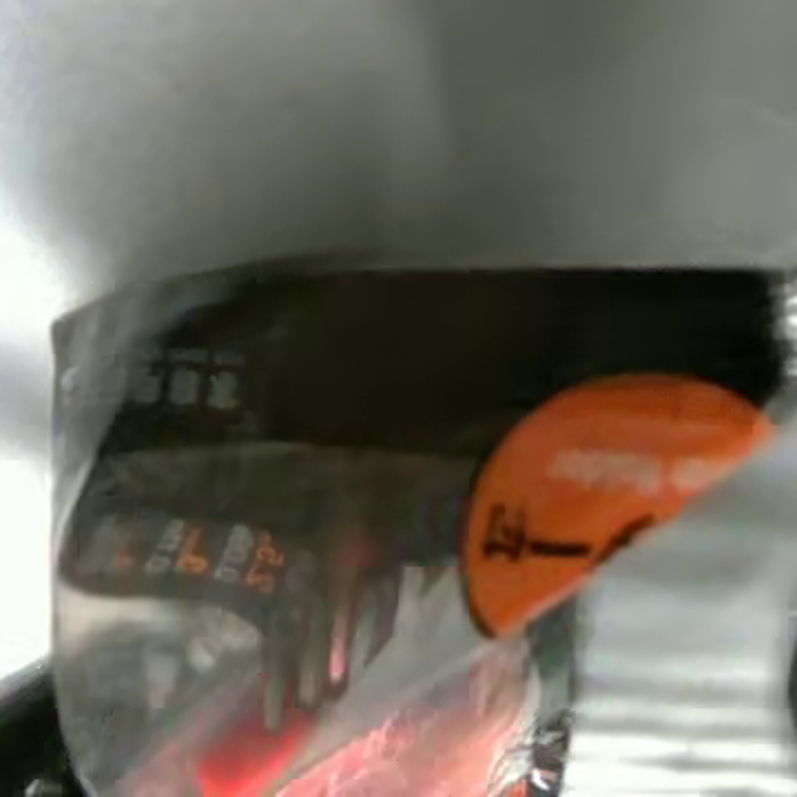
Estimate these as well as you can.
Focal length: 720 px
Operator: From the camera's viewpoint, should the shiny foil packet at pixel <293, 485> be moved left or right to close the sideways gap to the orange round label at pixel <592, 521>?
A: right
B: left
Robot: A
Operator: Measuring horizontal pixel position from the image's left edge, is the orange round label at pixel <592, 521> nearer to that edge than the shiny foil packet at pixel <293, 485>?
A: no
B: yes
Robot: A
